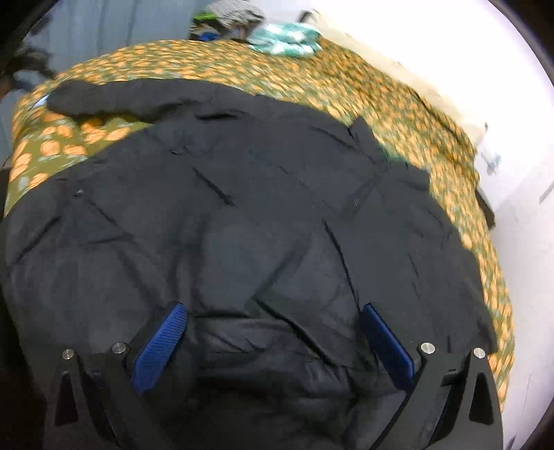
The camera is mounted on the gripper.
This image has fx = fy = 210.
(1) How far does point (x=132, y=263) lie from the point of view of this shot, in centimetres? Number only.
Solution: 11.8
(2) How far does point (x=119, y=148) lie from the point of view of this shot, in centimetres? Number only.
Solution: 18.3
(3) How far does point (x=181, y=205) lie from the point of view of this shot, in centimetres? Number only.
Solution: 16.3
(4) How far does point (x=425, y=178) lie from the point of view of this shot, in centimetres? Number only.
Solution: 35.1
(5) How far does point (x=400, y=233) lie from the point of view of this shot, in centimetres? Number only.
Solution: 24.4
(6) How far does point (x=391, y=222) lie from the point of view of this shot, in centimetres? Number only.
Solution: 25.0
